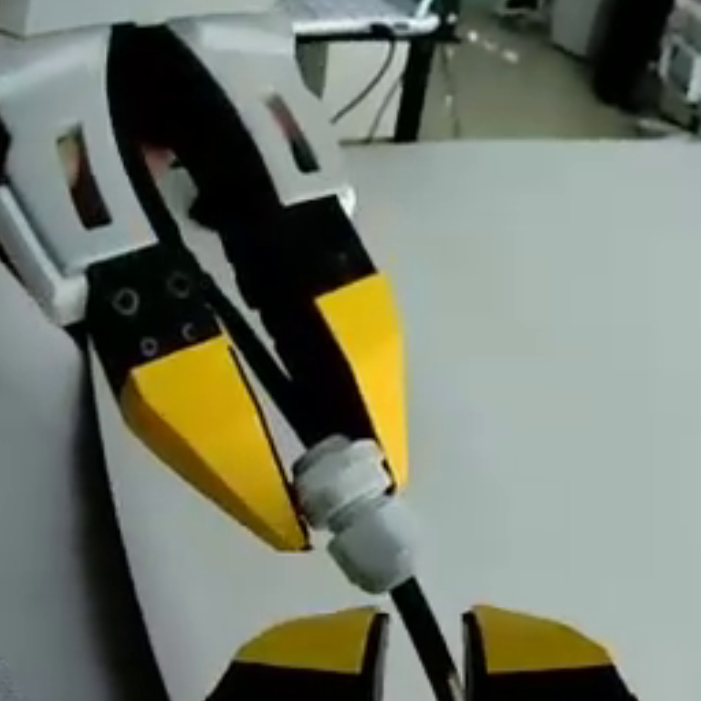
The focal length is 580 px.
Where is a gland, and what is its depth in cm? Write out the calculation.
Position in the image: (346, 480)
Edge pixels: (321, 533), (397, 495)
Span in pixels = √((397 - 321)² + (533 - 495)²) = 85 px
Actual span ≈ 1.8 cm
Depth = focal length × actual span / span in pixels = 580 × 1.8 / 85 = 12.3 cm
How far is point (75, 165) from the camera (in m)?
0.108
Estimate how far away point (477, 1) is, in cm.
423.3
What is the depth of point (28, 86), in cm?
10.0
